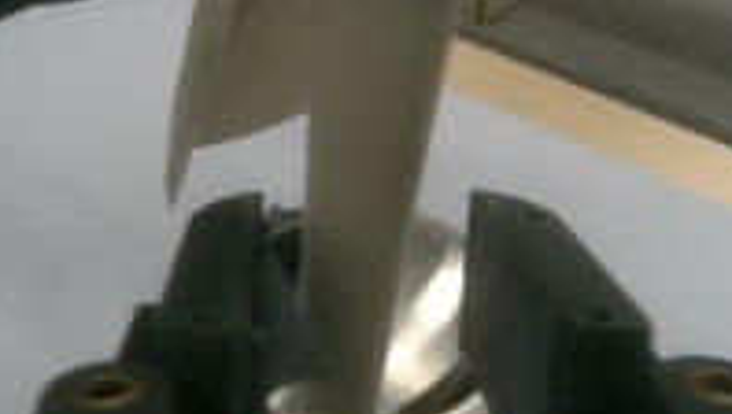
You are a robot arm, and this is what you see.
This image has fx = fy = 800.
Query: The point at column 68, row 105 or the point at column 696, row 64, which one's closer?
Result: point at column 68, row 105
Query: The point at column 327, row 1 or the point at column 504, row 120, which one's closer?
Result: point at column 327, row 1
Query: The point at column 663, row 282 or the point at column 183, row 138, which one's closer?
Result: point at column 183, row 138
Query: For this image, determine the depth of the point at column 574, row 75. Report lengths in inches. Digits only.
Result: 69.2
